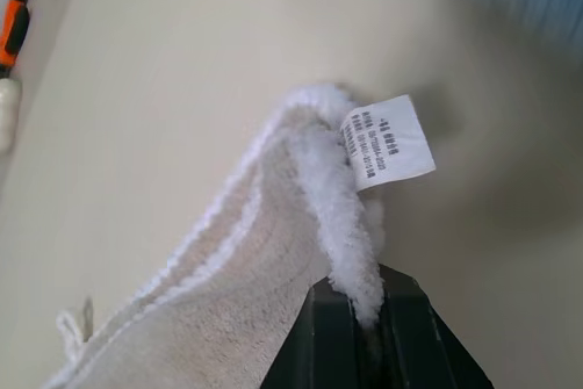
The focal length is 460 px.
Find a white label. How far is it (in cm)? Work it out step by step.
Position in the image: (388, 142)
Edges: (348, 153), (423, 132)
Apparent size = √((423 - 348)² + (153 - 132)²) = 78 px
Real size ≈ 1.6 cm
Depth = focal length × real size / apparent size = 460 × 1.6 / 78 = 9.4 cm
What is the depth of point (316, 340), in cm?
6.7
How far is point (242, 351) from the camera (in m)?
0.121
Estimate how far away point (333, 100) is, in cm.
12.9
